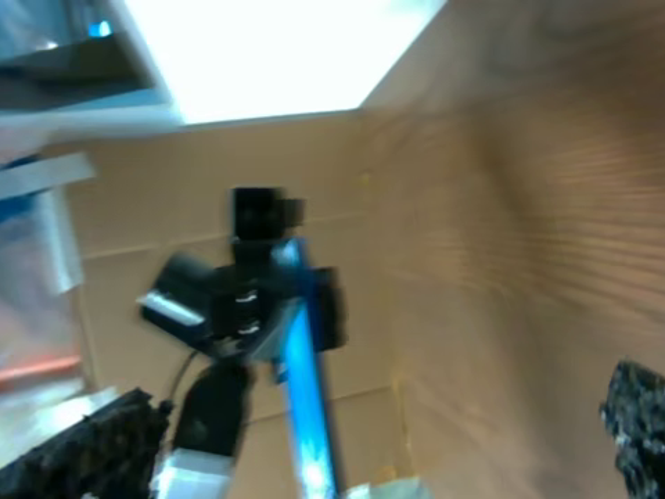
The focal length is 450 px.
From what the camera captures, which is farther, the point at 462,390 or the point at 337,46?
the point at 462,390

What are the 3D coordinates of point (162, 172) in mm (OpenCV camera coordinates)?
(-320, -146, 876)

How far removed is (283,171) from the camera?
92.0 cm

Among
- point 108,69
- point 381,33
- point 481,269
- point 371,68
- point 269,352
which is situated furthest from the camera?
point 108,69

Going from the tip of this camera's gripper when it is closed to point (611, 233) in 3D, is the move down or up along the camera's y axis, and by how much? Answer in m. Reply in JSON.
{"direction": "up", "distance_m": 0.047}

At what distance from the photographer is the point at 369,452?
962 millimetres

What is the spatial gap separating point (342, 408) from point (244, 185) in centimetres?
50.5

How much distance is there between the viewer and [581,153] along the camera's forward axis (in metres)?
0.346

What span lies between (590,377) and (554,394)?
0.062m

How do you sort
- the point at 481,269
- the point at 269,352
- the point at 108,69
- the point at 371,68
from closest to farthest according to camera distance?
the point at 269,352 < the point at 481,269 < the point at 371,68 < the point at 108,69

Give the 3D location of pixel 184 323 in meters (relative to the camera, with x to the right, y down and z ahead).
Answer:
(-0.120, 0.061, 0.378)

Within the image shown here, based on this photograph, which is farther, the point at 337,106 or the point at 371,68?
the point at 337,106

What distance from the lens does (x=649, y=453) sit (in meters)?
0.077

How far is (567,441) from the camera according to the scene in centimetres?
42.5

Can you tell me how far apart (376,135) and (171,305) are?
574 mm

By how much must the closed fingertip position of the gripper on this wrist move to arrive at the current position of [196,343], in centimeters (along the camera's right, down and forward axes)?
(-11.8, 4.3, 28.4)

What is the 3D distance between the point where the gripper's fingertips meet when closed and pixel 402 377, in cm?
88.4

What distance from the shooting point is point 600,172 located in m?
0.330

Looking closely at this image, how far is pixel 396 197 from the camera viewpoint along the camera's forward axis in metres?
0.786

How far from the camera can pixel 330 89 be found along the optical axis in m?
0.794

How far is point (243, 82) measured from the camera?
72.6 centimetres

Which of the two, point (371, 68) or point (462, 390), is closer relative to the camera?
point (462, 390)

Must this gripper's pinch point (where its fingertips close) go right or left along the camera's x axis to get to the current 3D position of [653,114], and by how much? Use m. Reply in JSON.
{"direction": "right", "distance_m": 0.204}

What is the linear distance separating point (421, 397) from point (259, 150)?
57.4 cm

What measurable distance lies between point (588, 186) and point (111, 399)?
87.6 centimetres

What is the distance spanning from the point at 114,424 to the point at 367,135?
85.5 centimetres

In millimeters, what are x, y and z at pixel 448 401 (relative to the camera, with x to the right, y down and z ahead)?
(186, 243, 708)
